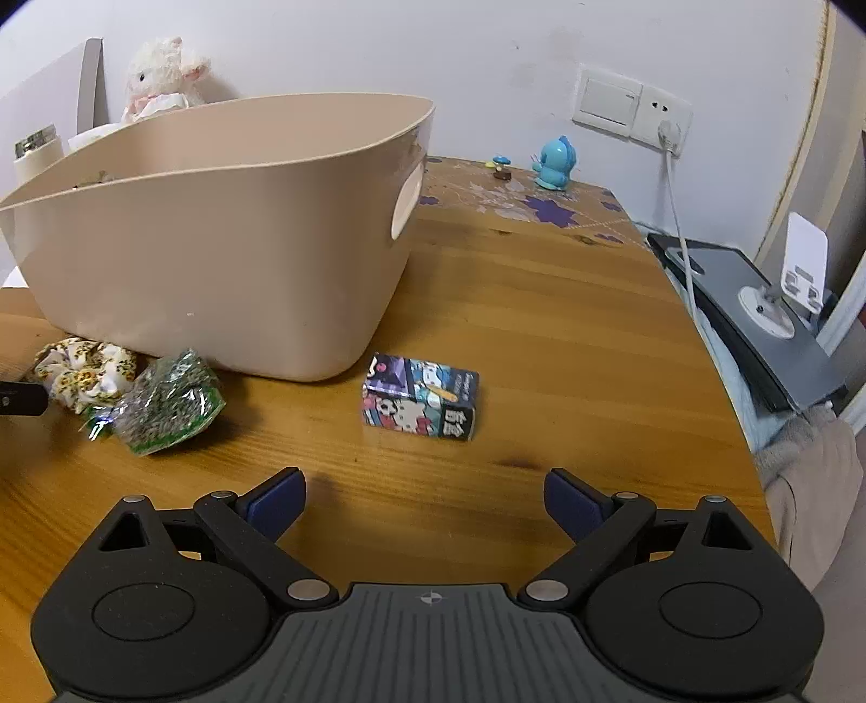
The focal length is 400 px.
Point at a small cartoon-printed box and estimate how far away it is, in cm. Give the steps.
Pixel: (419, 398)
Edges: (362, 387), (476, 407)
Size in pixels = √((476 − 362)² + (407 − 387)²) = 116 px
Real size ≈ 5.1 cm
Depth = focal length × real size / size in pixels = 400 × 5.1 / 116 = 17.6 cm
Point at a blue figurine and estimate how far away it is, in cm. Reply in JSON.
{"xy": [555, 161], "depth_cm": 42.3}
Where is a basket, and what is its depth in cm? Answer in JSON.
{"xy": [216, 238], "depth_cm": 12.7}
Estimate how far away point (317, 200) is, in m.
0.124
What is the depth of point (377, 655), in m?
0.043
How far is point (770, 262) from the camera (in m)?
0.494
